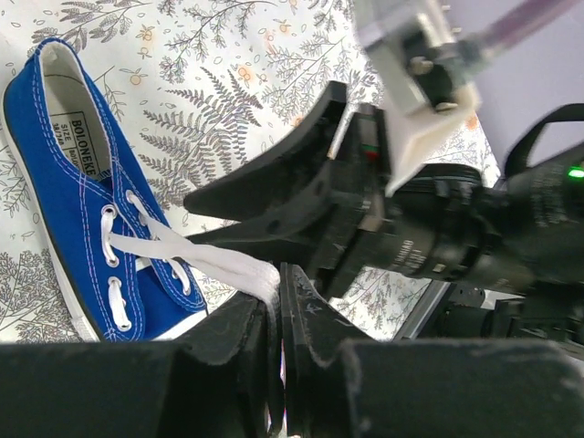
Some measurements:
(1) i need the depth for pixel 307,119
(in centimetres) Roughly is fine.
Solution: That's 21 cm.
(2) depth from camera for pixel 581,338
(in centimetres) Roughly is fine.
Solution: It's roughly 20 cm from the lens.
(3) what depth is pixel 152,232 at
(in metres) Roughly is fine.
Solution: It's 0.26 m away.
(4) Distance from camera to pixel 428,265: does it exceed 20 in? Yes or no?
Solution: no
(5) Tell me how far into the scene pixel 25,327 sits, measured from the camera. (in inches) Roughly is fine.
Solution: It's about 10 in away.
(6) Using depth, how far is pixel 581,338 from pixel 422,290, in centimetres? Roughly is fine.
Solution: 33 cm
